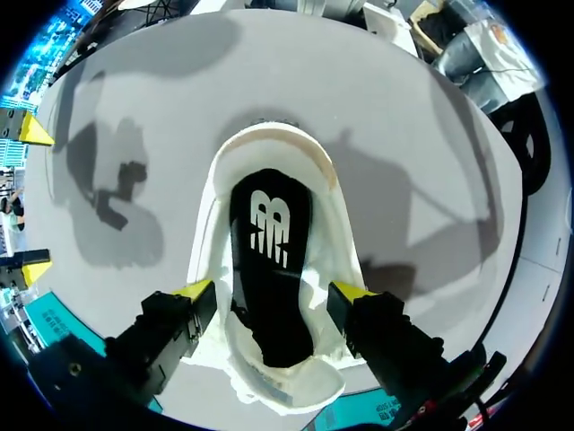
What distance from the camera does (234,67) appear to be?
0.16m

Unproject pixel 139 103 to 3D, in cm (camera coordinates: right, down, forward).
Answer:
(-17.8, -14.0, 15.8)

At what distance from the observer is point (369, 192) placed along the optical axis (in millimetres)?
183

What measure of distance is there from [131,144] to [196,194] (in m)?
0.12

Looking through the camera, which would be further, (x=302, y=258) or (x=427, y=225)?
(x=427, y=225)

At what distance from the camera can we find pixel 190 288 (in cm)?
8.1

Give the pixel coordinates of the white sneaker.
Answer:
[269, 153]

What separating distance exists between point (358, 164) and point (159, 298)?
19.5 cm

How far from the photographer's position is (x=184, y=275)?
185 mm

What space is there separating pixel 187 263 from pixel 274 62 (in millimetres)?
243

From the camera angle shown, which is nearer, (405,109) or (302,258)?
(302,258)

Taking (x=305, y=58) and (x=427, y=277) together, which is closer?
(x=305, y=58)

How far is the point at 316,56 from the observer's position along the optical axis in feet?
0.53

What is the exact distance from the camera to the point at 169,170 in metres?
0.17

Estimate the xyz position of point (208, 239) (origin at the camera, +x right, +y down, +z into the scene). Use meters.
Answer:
(-0.043, 0.014, 0.106)

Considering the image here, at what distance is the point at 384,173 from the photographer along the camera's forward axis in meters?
0.18

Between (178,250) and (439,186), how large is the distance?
33.2 centimetres

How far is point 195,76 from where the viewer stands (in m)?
0.16

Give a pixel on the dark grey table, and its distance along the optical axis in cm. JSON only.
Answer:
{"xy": [404, 136], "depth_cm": 17.6}
